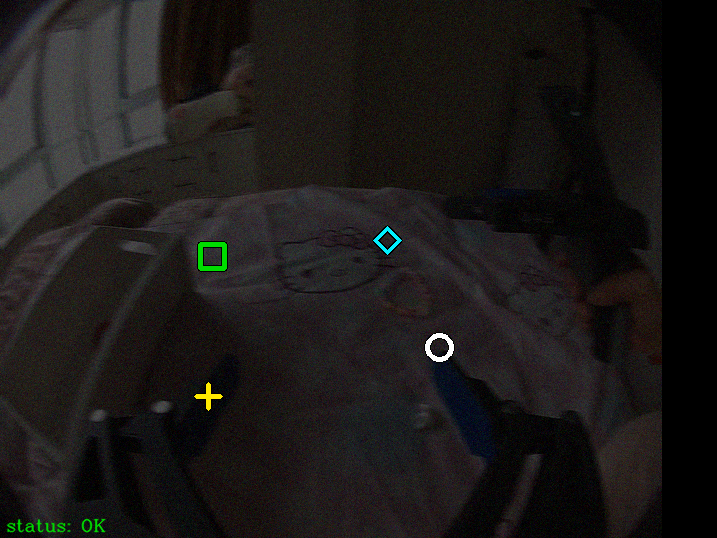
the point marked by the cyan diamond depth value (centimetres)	39.4
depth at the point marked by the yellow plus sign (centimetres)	7.8
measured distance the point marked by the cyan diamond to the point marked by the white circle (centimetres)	19.2
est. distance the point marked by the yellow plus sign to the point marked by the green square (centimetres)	33.9
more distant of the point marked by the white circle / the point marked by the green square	point marked by the green square
